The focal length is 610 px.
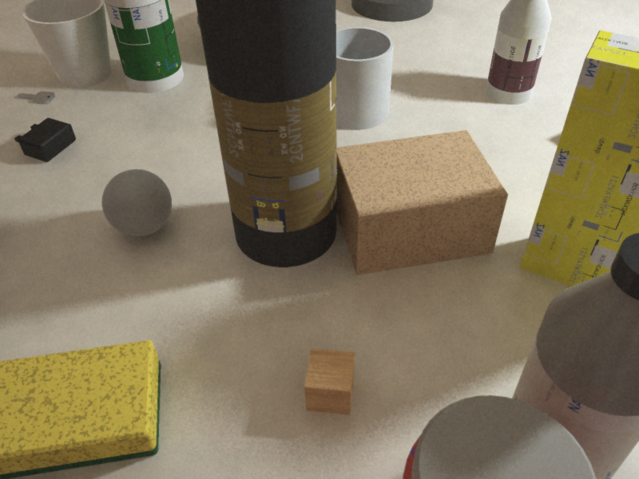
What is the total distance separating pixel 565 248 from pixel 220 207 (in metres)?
0.29

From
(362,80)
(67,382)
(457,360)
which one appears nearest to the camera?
(67,382)

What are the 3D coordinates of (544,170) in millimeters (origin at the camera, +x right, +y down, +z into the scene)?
(214, -66, 576)

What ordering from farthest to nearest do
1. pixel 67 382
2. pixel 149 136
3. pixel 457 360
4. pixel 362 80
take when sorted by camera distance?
1. pixel 149 136
2. pixel 362 80
3. pixel 457 360
4. pixel 67 382

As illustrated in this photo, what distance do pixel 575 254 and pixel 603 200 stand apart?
2.15 inches

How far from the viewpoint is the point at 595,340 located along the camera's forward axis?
0.885 ft

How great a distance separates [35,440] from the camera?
0.36 m

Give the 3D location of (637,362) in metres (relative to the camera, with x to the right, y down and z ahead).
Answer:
(0.138, 0.053, 0.264)

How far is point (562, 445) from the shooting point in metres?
0.25

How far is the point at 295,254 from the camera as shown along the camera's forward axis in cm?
48.5

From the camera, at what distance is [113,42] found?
2.555 ft

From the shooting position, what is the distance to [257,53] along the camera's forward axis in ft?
1.19

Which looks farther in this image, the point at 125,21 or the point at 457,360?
the point at 125,21

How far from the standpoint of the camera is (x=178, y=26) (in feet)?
2.65

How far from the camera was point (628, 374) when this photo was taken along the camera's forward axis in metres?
0.27

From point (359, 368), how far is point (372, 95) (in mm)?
296

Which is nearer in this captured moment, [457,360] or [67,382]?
[67,382]

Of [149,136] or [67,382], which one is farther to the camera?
[149,136]

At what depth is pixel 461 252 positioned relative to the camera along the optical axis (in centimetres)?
49.1

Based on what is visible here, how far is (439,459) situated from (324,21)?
10.10 inches

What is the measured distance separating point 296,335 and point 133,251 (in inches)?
6.55

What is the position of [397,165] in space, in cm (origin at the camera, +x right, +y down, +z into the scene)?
(6.2, -5.9, 48.1)

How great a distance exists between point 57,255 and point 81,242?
0.02 metres
